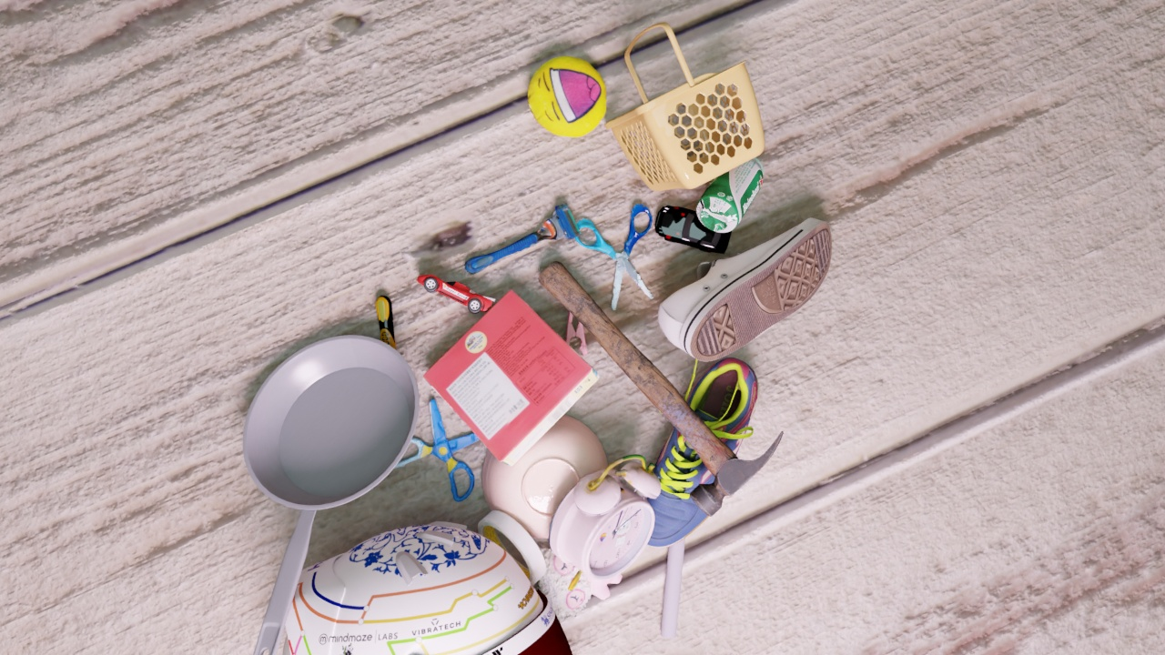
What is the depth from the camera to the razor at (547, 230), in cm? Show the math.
Edge pixels: (467, 260), (578, 223)
Physical size across the line of sight: about 13.7 cm
Size in the image = sqrt((578 - 467)^2 + (260 - 223)^2) = 117 px
Focal length: about 840 px
Depth = focal length * physical size / size in the image = 840 * 13.7 / 117 = 98.4 cm
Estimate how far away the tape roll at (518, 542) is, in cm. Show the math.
Edge pixels: (486, 514), (545, 572)
Physical size across the line of sight: about 9.4 cm
Size in the image = sqrt((545 - 486)^2 + (572 - 514)^2) = 83 px
Depth = focal length * physical size / size in the image = 840 * 9.4 / 83 = 95.1 cm
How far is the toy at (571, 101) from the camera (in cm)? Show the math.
Edge pixels: (566, 55), (566, 137)
Physical size across the line of sight: about 9.4 cm
Size in the image = 137 - 55 = 82 px
Depth = focal length * physical size / size in the image = 840 * 9.4 / 82 = 96.3 cm
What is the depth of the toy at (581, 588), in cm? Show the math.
Edge pixels: (539, 551), (621, 578)
Physical size across the line of sight: about 10.3 cm
Size in the image = sqrt((621 - 539)^2 + (578 - 551)^2) = 86 px
Depth = focal length * physical size / size in the image = 840 * 10.3 / 86 = 100.6 cm
